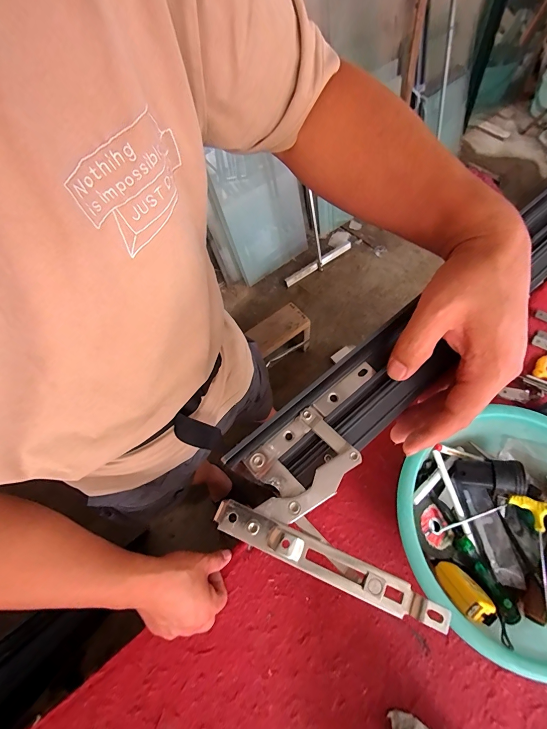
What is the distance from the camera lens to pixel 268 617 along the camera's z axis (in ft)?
1.57

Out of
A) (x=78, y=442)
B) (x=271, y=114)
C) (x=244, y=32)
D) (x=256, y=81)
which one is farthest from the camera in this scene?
(x=78, y=442)

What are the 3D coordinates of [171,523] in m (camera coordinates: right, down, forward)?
(-0.407, 0.631, 1.277)

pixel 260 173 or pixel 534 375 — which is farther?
pixel 260 173

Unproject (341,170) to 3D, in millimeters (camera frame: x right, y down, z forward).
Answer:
(64, -185, 305)

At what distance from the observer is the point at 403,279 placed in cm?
177.9

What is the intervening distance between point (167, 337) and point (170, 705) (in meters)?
0.52

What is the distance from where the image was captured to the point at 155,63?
190mm

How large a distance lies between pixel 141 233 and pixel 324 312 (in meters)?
1.57

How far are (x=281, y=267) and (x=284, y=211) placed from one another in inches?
14.54

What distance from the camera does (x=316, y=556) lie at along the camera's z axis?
21.9 centimetres

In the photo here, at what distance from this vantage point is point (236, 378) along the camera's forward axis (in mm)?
564

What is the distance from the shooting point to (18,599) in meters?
0.31

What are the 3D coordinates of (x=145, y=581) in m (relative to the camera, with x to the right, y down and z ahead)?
(-0.156, 0.264, 0.390)

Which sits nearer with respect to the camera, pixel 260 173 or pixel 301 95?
pixel 301 95

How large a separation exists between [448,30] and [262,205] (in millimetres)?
1221

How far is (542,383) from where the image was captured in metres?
0.60

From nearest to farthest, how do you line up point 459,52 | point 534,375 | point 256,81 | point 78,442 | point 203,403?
point 256,81, point 78,442, point 203,403, point 534,375, point 459,52

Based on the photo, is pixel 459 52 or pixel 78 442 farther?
pixel 459 52

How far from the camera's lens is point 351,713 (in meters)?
0.43

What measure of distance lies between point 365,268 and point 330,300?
30.0 cm

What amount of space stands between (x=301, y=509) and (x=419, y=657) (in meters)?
0.43

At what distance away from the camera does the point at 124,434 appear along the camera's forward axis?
1.055ft
